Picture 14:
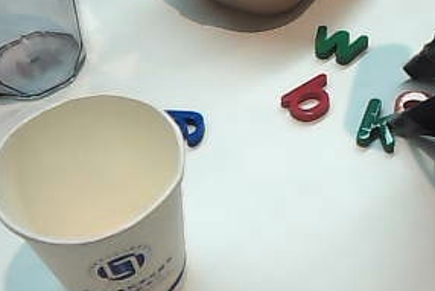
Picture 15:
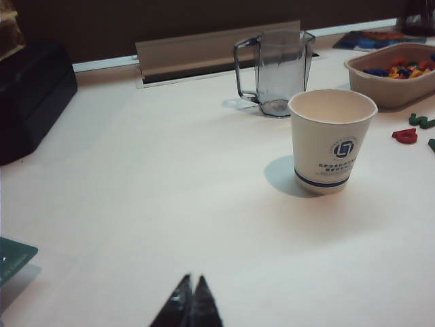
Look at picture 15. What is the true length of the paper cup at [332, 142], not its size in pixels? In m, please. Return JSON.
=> {"estimate_m": 0.101}
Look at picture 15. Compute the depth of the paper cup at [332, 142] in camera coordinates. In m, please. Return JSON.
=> {"estimate_m": 0.272}
